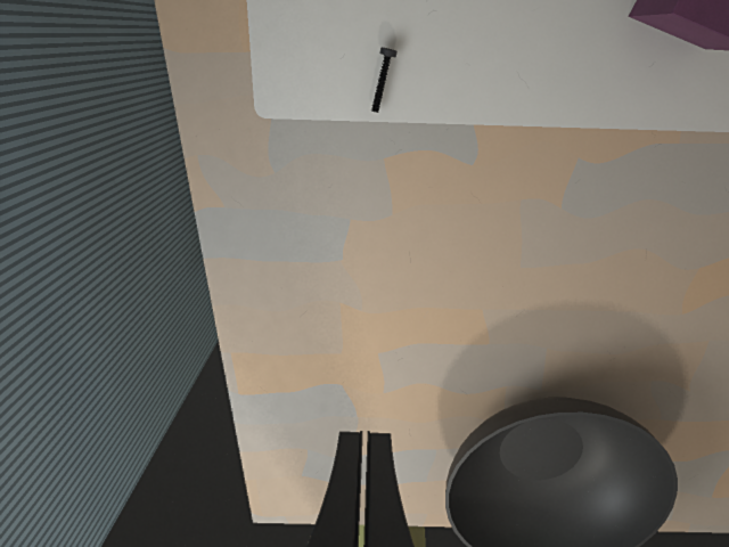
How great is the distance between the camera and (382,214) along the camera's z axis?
39.2 centimetres

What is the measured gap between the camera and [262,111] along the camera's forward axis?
0.363 meters

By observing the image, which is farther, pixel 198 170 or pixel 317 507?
pixel 317 507

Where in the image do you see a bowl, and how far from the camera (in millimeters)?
[559,479], 495 millimeters

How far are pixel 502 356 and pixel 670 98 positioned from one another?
23.3 cm

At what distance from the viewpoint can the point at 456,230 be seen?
395 mm

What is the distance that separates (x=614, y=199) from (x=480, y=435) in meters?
0.212

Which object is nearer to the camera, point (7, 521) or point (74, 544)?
point (7, 521)

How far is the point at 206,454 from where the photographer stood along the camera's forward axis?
1.420 meters

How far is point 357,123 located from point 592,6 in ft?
0.556

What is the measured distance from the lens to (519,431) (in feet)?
1.551

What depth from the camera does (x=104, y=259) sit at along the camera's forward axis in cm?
55.8

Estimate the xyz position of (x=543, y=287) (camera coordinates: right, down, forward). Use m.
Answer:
(0.147, 0.012, 0.412)

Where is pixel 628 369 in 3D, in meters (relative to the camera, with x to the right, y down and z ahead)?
(0.231, 0.084, 0.442)

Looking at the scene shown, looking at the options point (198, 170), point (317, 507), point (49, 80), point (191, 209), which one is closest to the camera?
point (198, 170)

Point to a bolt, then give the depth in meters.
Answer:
(382, 76), 0.341 meters

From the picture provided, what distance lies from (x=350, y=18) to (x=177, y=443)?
1354 mm

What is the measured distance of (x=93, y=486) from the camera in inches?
21.06

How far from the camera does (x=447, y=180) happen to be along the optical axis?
37.8 cm
